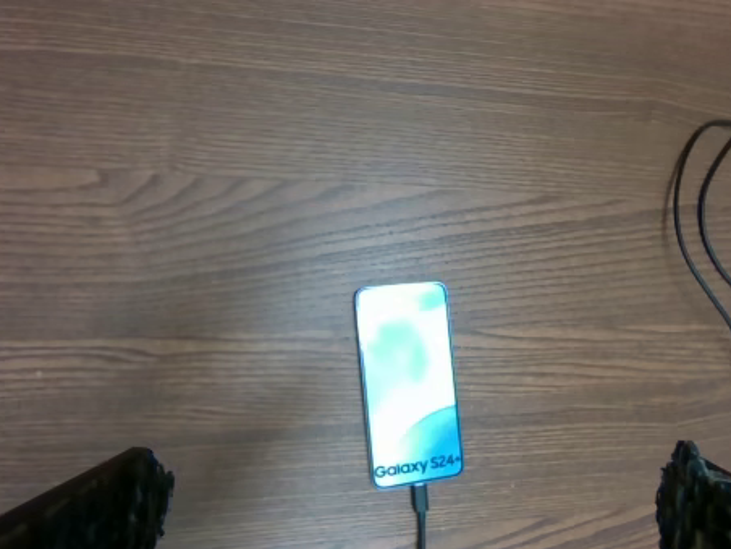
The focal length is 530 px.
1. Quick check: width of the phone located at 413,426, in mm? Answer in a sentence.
A grasp on the phone located at 413,426 requires a jaw opening of about 75 mm.
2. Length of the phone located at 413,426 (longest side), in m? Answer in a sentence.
Based on the photo, the length of the phone located at 413,426 is estimated at 0.157 m.
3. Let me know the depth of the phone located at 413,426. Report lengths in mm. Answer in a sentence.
In this image, the depth of the phone located at 413,426 is roughly 419 mm.
